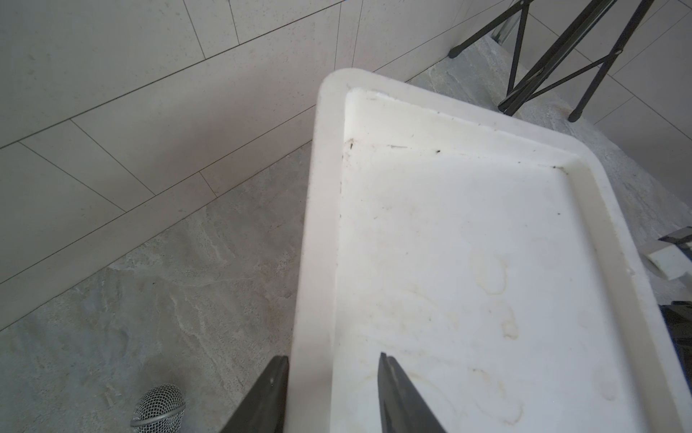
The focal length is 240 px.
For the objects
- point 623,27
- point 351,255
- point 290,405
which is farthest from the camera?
point 623,27

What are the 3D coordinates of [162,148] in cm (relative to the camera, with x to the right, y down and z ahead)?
(-19.6, -8.3, 27.3)

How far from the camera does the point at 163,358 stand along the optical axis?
30.8cm

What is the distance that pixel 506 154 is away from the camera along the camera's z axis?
16.6 cm

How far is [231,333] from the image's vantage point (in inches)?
12.83

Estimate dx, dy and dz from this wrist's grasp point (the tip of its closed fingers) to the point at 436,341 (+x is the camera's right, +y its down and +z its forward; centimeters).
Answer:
(5.1, 0.4, 2.7)

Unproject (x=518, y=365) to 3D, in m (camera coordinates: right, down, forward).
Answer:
(0.094, 0.067, 0.124)

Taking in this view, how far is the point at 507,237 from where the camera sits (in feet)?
0.491

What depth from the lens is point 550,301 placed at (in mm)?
140

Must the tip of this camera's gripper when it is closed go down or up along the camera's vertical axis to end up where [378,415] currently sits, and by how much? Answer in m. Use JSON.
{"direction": "down", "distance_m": 0.028}

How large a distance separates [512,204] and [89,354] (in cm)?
47.7

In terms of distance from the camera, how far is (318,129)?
0.121m

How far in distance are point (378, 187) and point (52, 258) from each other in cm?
37.5

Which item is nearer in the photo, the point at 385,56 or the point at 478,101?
the point at 385,56

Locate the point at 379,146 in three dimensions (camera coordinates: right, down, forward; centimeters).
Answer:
(2.8, -4.8, 15.6)

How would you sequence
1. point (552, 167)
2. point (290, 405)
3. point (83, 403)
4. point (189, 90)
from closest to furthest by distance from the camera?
point (290, 405)
point (552, 167)
point (189, 90)
point (83, 403)

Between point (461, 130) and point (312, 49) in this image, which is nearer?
point (461, 130)

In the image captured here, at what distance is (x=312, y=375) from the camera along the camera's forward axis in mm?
81

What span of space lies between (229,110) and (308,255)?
0.273 m

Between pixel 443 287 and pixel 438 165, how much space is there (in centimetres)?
7.4

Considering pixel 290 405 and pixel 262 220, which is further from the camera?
pixel 262 220

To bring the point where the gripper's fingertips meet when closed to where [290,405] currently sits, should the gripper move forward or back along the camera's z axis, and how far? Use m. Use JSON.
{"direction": "back", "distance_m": 0.020}

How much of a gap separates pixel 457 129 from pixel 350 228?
0.093m

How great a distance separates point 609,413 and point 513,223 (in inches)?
3.91

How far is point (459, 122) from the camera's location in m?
0.150

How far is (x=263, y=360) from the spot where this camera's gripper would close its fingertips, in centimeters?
27.1

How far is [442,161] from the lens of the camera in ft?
0.528
